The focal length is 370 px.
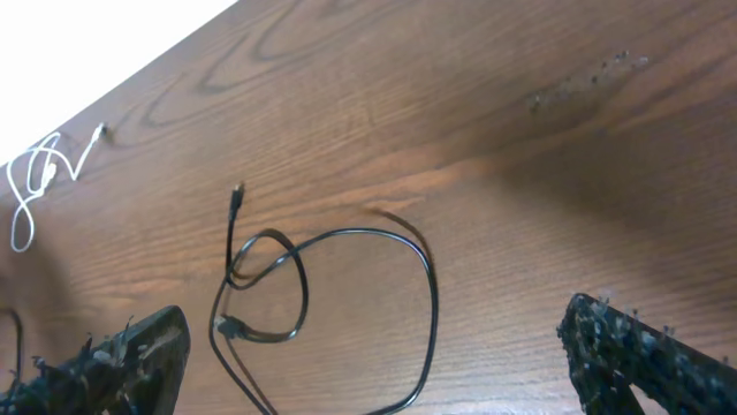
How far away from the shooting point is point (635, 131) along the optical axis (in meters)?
0.25

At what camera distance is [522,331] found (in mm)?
253

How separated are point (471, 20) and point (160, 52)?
0.45 metres

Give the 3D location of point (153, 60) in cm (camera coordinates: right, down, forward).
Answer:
(-31.4, -21.6, 55.0)

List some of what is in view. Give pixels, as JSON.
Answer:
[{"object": "black cable", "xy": [434, 289]}]

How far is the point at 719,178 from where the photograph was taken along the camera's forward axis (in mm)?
225

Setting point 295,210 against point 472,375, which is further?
point 295,210

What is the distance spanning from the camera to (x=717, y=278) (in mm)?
215

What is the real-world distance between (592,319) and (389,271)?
228mm

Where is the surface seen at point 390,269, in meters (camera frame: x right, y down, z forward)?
(0.021, 0.052, 0.306)

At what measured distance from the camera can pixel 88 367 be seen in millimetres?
66

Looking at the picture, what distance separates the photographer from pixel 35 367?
0.50 metres

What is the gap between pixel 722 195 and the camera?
0.22 metres

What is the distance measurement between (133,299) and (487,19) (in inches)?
19.13

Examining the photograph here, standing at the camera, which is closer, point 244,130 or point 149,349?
point 149,349

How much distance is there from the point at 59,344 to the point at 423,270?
0.51m

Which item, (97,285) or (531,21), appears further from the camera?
(97,285)

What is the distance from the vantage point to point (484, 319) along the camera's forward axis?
266mm
